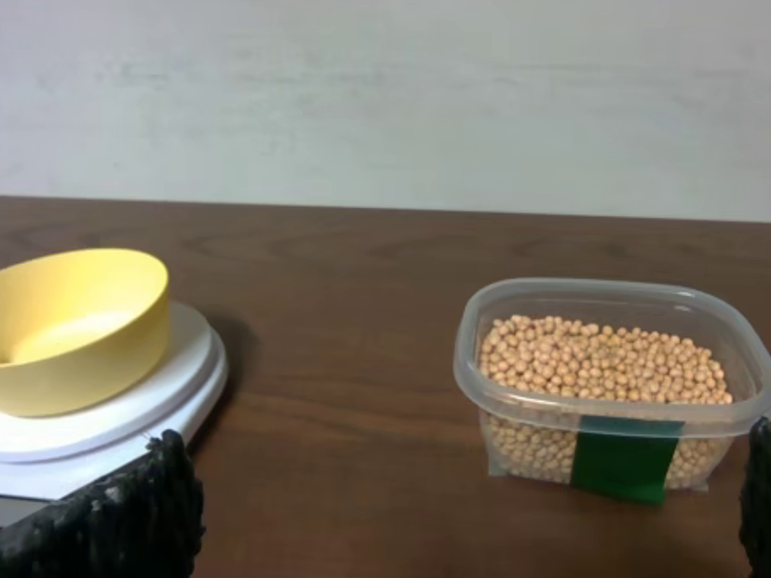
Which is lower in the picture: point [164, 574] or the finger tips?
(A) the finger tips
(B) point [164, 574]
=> (B) point [164, 574]
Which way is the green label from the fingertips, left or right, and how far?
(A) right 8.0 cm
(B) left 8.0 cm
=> (A) right 8.0 cm
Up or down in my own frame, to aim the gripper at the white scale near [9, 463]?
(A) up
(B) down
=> (B) down
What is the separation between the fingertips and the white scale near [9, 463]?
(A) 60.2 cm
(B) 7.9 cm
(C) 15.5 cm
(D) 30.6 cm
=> (D) 30.6 cm
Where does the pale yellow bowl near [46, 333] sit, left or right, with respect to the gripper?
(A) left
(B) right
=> (A) left
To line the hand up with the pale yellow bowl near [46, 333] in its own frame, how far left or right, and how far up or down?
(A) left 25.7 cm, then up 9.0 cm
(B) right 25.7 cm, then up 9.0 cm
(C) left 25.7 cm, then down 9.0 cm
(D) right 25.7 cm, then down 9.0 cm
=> (C) left 25.7 cm, then down 9.0 cm
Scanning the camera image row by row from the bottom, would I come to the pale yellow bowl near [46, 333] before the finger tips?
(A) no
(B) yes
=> (A) no
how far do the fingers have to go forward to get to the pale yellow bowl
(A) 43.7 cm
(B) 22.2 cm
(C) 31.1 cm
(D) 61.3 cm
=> (B) 22.2 cm
